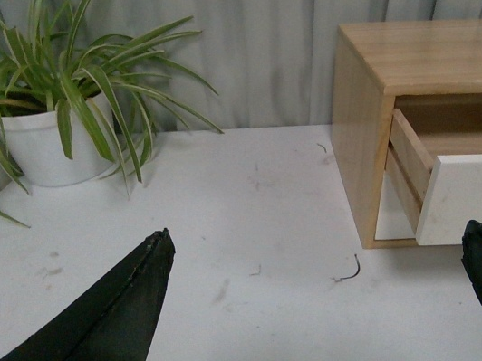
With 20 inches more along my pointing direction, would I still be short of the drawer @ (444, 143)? No.
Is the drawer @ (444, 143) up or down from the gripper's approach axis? Down.
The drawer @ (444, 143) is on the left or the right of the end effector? Right.
